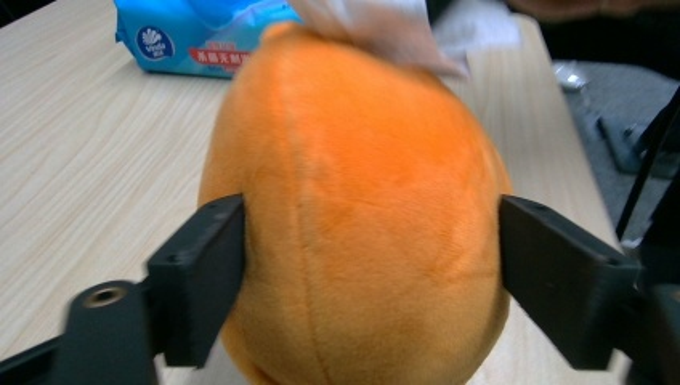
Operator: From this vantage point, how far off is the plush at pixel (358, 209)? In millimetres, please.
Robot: about 75 millimetres
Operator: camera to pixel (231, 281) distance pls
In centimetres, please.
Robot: about 7.6 centimetres
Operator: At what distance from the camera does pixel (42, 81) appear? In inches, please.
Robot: about 12.6 inches
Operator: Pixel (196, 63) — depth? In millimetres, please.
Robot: about 298 millimetres
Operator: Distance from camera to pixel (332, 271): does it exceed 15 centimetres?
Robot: no
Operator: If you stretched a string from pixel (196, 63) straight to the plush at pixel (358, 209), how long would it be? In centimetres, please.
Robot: about 28.2 centimetres
